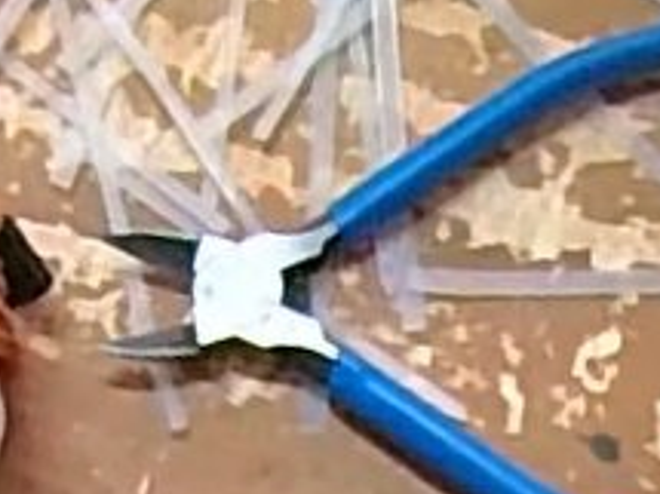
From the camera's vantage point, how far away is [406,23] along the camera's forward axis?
1.291 feet

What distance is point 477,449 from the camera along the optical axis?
1.119 feet

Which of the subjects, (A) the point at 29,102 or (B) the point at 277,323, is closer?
(B) the point at 277,323

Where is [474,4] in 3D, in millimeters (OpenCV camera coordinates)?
(33, -55, 397)

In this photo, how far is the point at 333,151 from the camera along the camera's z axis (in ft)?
1.249

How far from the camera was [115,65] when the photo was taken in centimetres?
39.1

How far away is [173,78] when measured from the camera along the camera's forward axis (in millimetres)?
389

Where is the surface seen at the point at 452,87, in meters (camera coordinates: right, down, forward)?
(0.027, -0.036, 0.390)

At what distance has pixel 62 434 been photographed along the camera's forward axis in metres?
0.354

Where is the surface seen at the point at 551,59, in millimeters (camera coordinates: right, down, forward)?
(49, -41, 385)

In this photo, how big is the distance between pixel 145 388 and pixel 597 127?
0.114 metres

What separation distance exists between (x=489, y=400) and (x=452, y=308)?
0.071 ft

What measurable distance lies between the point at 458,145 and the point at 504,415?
0.061 meters

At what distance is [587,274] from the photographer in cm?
36.8

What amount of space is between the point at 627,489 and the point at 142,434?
97mm

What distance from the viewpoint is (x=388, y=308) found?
364mm

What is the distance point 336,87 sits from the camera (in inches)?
15.24

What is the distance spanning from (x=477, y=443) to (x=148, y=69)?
0.115 metres

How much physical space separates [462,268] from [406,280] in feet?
0.040
